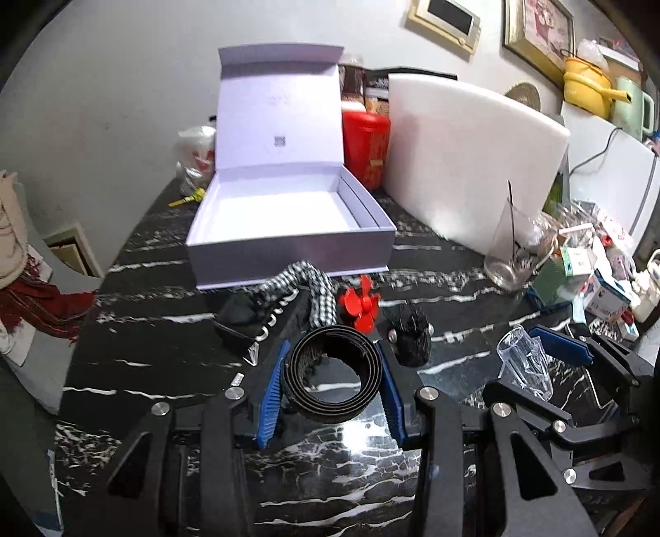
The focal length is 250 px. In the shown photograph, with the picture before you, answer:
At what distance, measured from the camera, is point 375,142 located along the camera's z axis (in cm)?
40.4

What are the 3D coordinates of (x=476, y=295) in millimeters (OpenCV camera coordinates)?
(189, 20, 284)

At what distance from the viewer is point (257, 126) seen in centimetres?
36.6

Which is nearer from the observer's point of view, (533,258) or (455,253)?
(533,258)

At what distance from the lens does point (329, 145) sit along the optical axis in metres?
0.404

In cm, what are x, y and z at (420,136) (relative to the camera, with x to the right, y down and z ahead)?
(14.8, -23.1, 34.2)

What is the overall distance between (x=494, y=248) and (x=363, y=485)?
31.8 cm

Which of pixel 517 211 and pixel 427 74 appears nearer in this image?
pixel 517 211

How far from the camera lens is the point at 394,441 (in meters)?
0.158

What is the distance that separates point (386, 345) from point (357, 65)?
558mm

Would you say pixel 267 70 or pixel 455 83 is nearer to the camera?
pixel 455 83

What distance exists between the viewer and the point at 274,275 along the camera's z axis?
27.0cm

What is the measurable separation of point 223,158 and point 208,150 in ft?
0.130

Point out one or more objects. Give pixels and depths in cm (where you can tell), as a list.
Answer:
- red propeller (361, 306): 22.6 cm
- coiled black belt (334, 374): 20.0 cm
- black marble table (165, 314): 22.5 cm
- checked fabric band (321, 297)
- white foam board (470, 165): 29.6 cm
- drinking glass (512, 248)

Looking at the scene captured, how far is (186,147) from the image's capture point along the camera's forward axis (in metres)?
0.348

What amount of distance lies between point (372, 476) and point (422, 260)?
270 mm

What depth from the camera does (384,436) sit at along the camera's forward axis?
0.162m

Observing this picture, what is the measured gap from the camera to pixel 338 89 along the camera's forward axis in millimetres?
378
